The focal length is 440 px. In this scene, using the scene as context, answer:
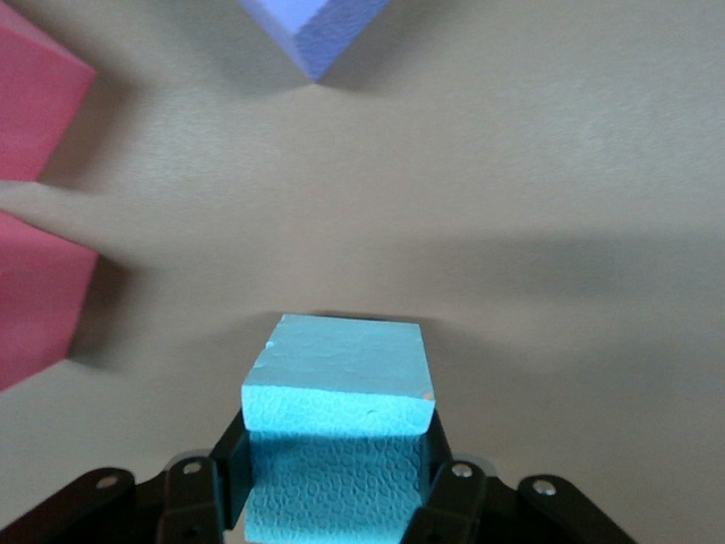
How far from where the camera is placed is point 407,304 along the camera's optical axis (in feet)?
0.691

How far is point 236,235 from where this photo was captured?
20.6 centimetres

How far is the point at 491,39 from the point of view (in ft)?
0.622

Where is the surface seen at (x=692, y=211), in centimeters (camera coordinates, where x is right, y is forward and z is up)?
(15.1, 20.1, 3.0)

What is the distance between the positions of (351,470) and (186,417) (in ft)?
0.403

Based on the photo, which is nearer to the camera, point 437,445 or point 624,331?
point 437,445

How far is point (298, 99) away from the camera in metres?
0.195

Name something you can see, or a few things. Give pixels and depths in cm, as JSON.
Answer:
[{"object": "small light blue foam cube", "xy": [337, 391], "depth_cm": 13.2}]

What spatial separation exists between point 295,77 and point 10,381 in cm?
17.8

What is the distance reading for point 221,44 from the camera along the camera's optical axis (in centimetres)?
19.1

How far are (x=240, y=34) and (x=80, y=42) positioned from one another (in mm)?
71

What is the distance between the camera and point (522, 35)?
0.620 feet

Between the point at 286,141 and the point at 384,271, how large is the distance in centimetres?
7.5

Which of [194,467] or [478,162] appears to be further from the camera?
[478,162]

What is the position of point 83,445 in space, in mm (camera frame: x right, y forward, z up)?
(-147, 226, -88)

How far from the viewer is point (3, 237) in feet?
0.596

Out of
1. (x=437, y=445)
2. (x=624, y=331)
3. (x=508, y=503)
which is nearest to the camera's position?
(x=508, y=503)

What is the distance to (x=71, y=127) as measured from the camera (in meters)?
0.199
